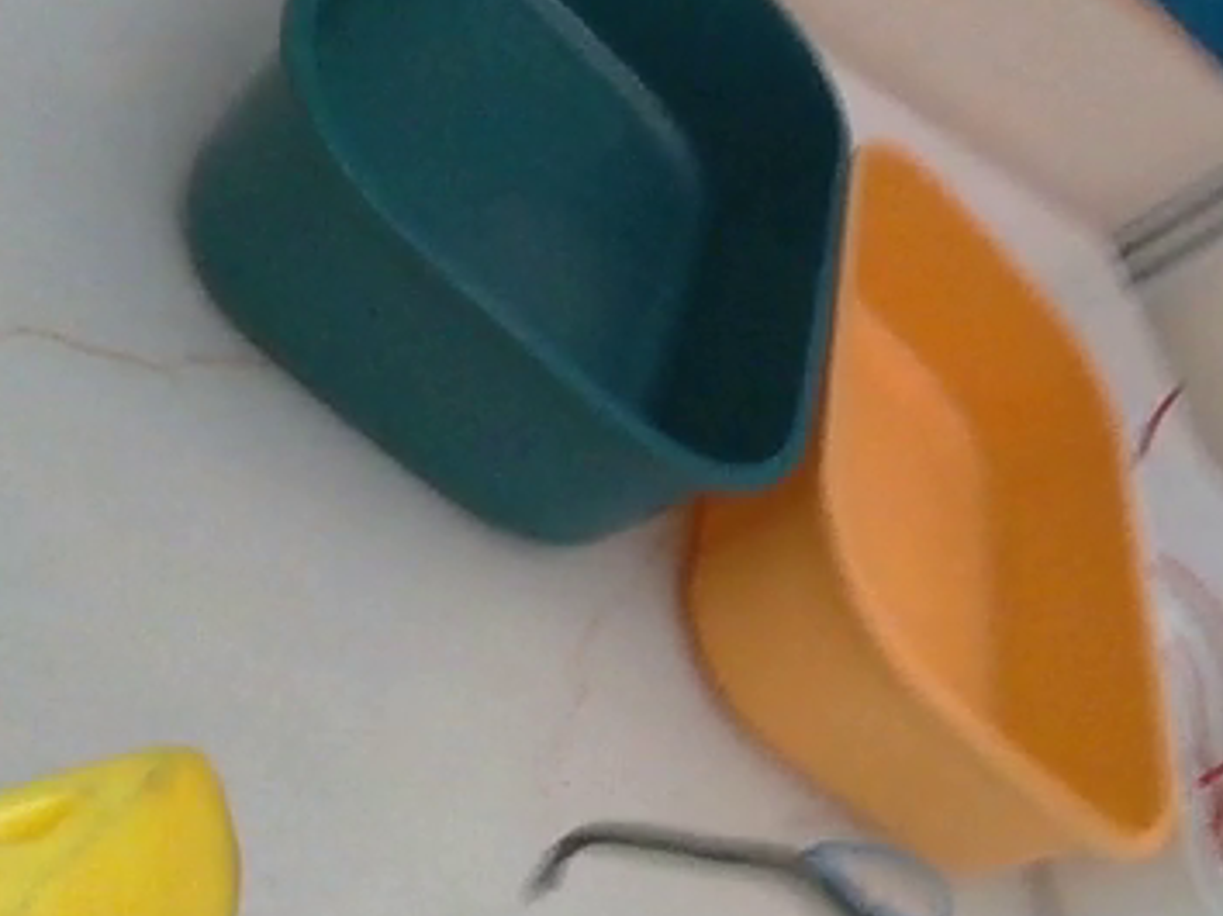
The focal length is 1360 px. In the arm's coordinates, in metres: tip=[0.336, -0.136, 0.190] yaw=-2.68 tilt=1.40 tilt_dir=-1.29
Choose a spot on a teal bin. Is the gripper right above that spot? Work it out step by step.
Teal bin: at (530, 174)
Going straight down, the gripper lands: below the image
Error right in the image ~ 0.062 m
Error up in the image ~ 0.305 m
Image right, in the arm's axes = (cos(yaw), sin(yaw)) = (cos(-2.68), sin(-2.68)) = (-0.895, -0.445)
Image up, in the arm's axes = (-sin(yaw), cos(yaw)) = (0.445, -0.895)
Move = error right * image right + error up * image up = 0.062 * (-0.895, -0.445) + 0.305 * (0.445, -0.895) = (0.080, -0.301) m
Target = tip + move = (0.336, -0.136) + (0.080, -0.301) = (0.416, -0.437) m
Length of the move = sqrt(0.080**2 + (-0.301)**2) = 0.311 m
Lined up (within 0.02 m)? 0.311 >= 0.02, so no
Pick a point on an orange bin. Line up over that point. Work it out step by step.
Orange bin: at (975, 520)
Going straight down, the gripper lands: below the image
Error right in the image ~ 0.289 m
Error up in the image ~ 0.307 m
Image right, in the arm's axes = (cos(yaw), sin(yaw)) = (cos(-2.68), sin(-2.68)) = (-0.895, -0.445)
Image up, in the arm's axes = (-sin(yaw), cos(yaw)) = (0.445, -0.895)
Move = error right * image right + error up * image up = 0.289 * (-0.895, -0.445) + 0.307 * (0.445, -0.895) = (-0.122, -0.403) m
Target = tip + move = (0.336, -0.136) + (-0.122, -0.403) = (0.214, -0.539) m
Length of the move = sqrt((-0.122)**2 + (-0.403)**2) = 0.421 m
Lined up already (within 0.02 m)? 0.421 >= 0.02, so no
